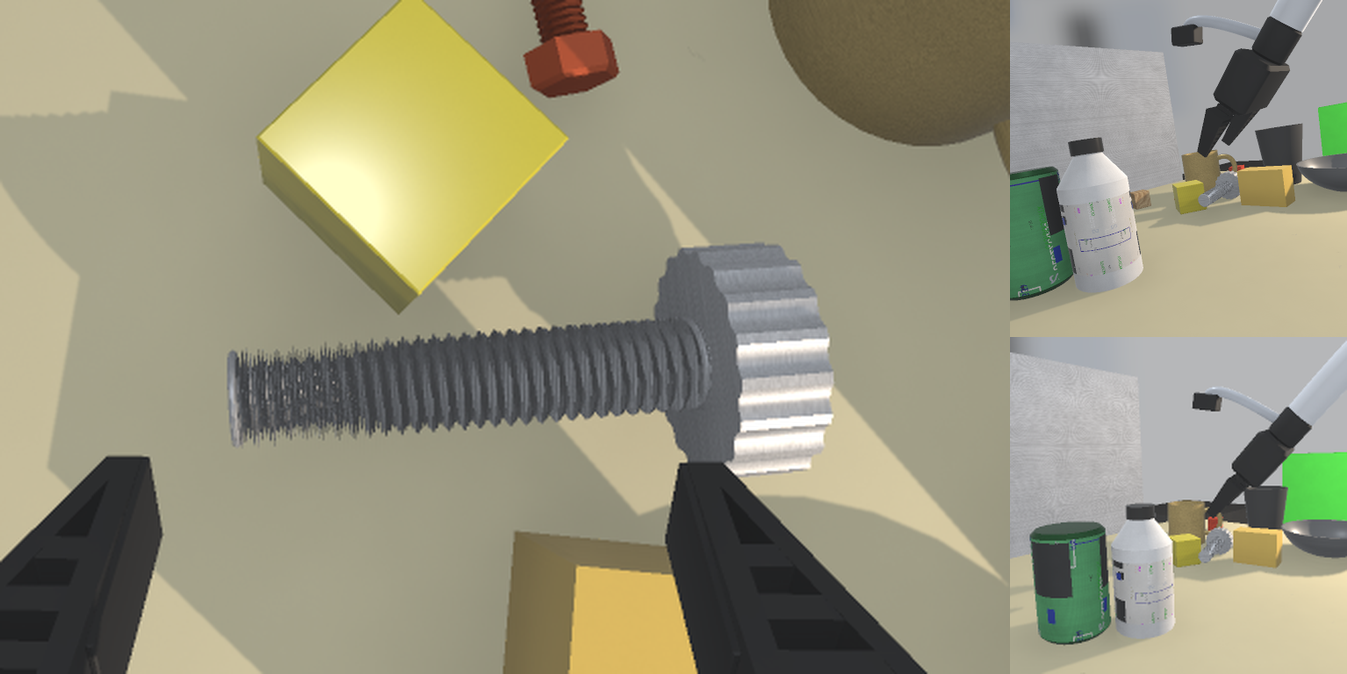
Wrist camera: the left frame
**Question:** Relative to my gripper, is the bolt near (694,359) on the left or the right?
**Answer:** right

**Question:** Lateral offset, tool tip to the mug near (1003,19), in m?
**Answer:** 0.110 metres right

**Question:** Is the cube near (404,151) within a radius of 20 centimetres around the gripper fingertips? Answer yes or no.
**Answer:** yes

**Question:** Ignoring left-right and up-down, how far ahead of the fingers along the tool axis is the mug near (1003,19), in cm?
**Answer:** 8.9 centimetres

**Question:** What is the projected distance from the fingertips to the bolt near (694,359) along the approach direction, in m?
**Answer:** 0.067 metres

